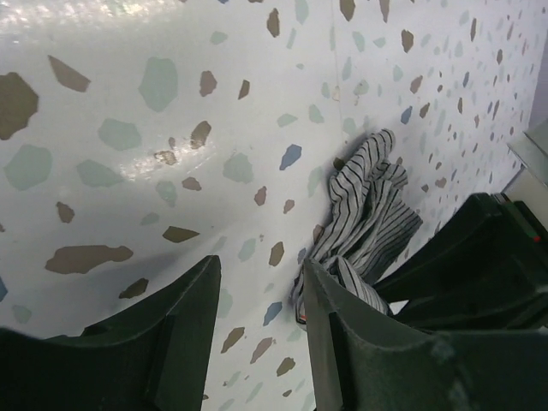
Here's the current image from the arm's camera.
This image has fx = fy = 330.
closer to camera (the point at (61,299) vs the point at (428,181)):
The point at (61,299).
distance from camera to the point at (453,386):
32 mm.
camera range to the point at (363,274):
272 mm.
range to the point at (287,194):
201 mm.
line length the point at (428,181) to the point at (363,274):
134 mm.
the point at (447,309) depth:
210 mm.
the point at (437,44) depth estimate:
281 mm.
